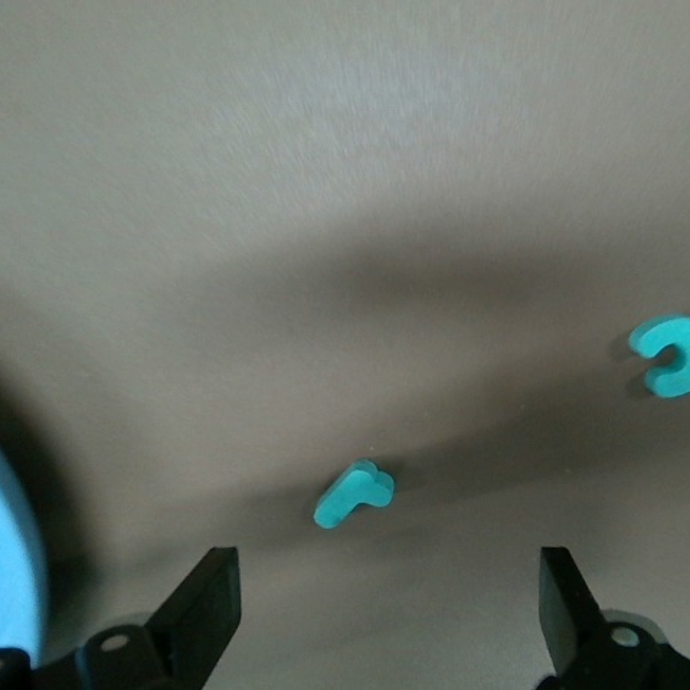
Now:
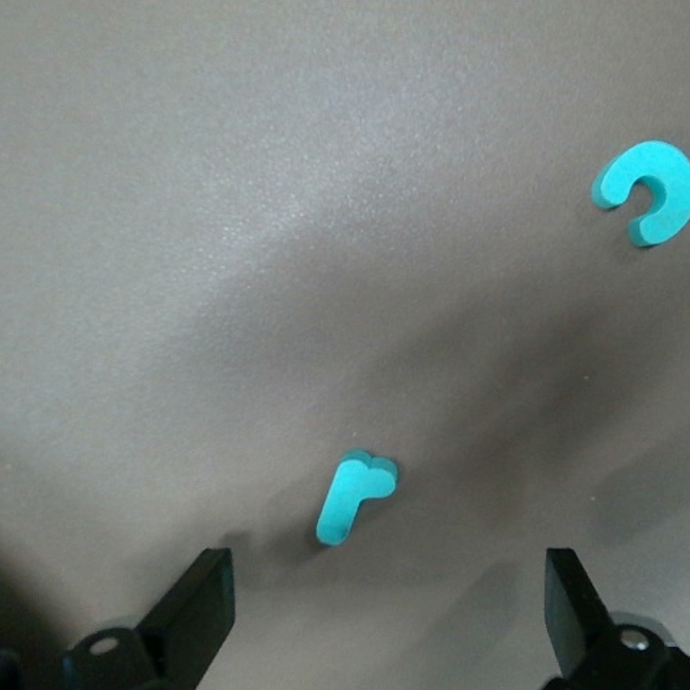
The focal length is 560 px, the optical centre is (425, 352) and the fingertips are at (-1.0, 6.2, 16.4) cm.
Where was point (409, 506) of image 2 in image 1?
[398, 517]
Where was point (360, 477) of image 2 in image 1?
[364, 485]
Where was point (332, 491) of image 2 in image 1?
[336, 486]
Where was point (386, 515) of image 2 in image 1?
[376, 518]
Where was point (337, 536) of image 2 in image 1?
[330, 522]
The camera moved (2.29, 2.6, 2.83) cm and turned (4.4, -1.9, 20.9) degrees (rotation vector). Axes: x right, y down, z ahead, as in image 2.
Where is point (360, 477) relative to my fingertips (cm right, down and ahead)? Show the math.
Same point in image 1: (364, 485)
Lens distortion: small
With the camera's turn undone = (364, 485) rotated by (-4.4, 1.9, -20.9) degrees = (442, 540)
Disparity in x = 442 − 360 = 82 px
Pixels from centre = 442 − 425 = 17 px
Depth = (focal length × move right − pixels from centre × move ahead) / disparity = (560 × 2.29 − 17 × 2.83) / 82 = (1282.4 − 48.11) / 82 = 1234.29 / 82 = 15.1 cm
Right of the camera = (x − centre x) × depth / focal length = (360 − 425) × 15.1 / 560 = -1.8 cm
Down from the camera = (y − centre y) × depth / focal length = (477 − 352) × 15.1 / 560 = 3.4 cm
Offset = (right, down, depth) − fingertips = (-1.8, 3.4, 15.1) − (-1.0, 6.2, 16.4) = (-0.8, -2.8, -1.3) cm
Between the fingers? no
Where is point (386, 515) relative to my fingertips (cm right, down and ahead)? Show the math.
Same point in image 1: (376, 518)
Lens distortion: small
With the camera's turn undone = (376, 518) rotated by (-4.4, 1.9, -20.9) degrees = (465, 568)
Disparity in x = 465 − 386 = 79 px
Pixels from centre = 465 − 425 = 40 px
Depth = (focal length × move right − pixels from centre × move ahead) / disparity = (560 × 2.29 − 40 × 2.83) / 79 = (1282.4 − 113.2) / 79 = 1169.2 / 79 = 14.8 cm
Right of the camera = (x − centre x) × depth / focal length = (386 − 425) × 14.8 / 560 = -1.0 cm
Down from the camera = (y − centre y) × depth / focal length = (515 − 352) × 14.8 / 560 = 4.3 cm
Offset = (right, down, depth) − fingertips = (-1.0, 4.3, 14.8) − (-1.0, 6.2, 16.4) = (0.0, -1.9, -1.6) cm
Between the fingers? no
